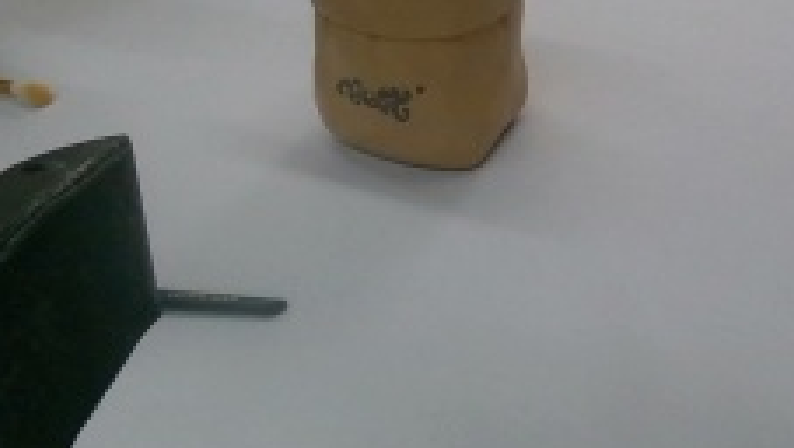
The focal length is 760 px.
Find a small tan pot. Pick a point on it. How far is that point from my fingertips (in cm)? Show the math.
Where the fingertips would meet: at (540, 232), depth ≈ 11.2 cm
Small tan pot: at (417, 64), depth ≈ 26.8 cm
Forward = object depth − fingertip depth = 26.8 − 11.2 = 15.6 cm
Right of the fingertips ≈ -3.1 cm
Down from the fingertips ≈ -5.0 cm
Straight-line distance = √(forward² + right² + down²) = √(15.6² + (-3.1)² + (-5.0)²) = 16.7 cm
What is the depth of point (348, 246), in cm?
26.8
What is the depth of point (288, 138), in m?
0.326
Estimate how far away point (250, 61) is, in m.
0.383
